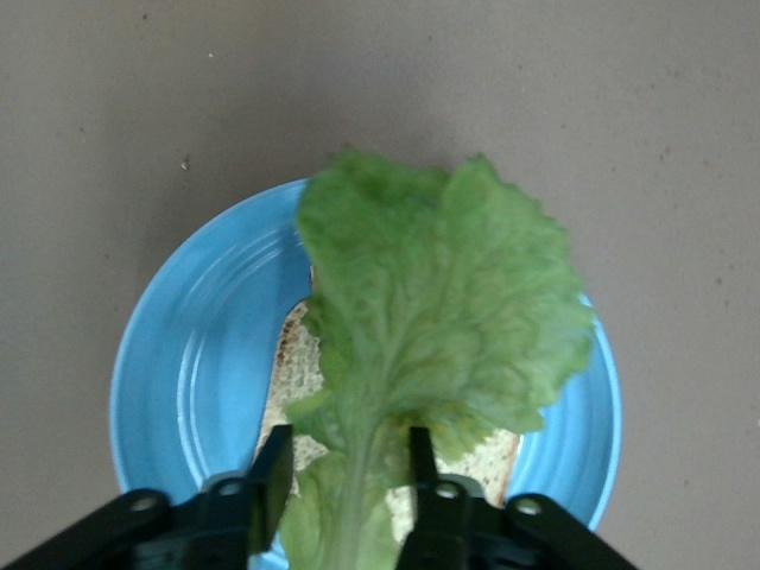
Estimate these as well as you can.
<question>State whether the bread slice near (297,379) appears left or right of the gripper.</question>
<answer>Left.</answer>
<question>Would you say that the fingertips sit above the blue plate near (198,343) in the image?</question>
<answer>No.</answer>
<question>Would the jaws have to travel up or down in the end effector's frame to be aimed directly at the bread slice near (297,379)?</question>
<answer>Up.</answer>
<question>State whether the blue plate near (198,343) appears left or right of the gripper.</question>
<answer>Left.</answer>
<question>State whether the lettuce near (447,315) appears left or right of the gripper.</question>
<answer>Right.</answer>
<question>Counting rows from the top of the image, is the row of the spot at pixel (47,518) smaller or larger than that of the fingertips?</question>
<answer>Larger.</answer>
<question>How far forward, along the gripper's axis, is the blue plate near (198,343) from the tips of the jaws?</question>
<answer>2.9cm.</answer>
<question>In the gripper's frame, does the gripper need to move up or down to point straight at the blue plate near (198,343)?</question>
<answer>Up.</answer>
